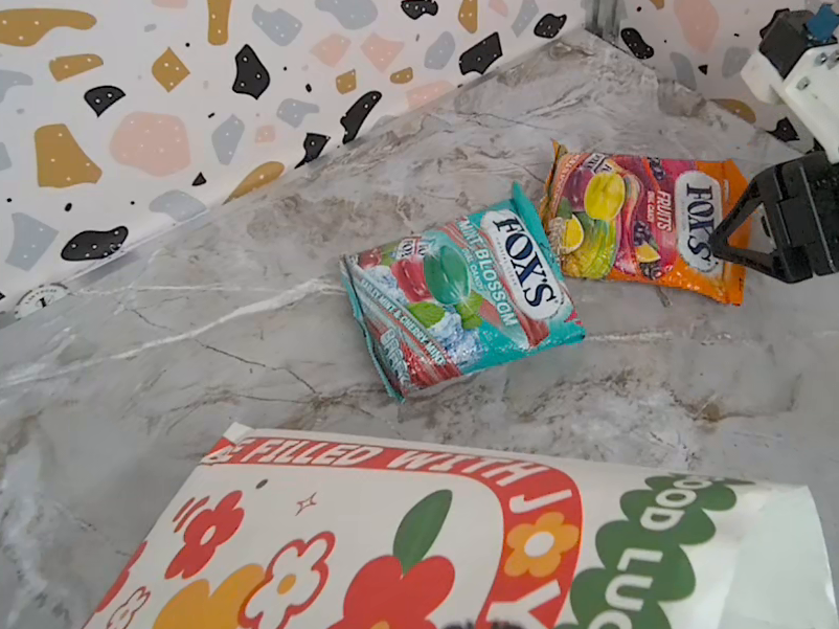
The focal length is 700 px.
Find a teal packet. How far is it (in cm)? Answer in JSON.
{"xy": [459, 297], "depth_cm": 47.4}
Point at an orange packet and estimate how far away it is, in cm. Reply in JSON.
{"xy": [627, 209], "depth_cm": 53.3}
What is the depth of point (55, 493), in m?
0.424
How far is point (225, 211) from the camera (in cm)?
58.3
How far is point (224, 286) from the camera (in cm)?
53.2
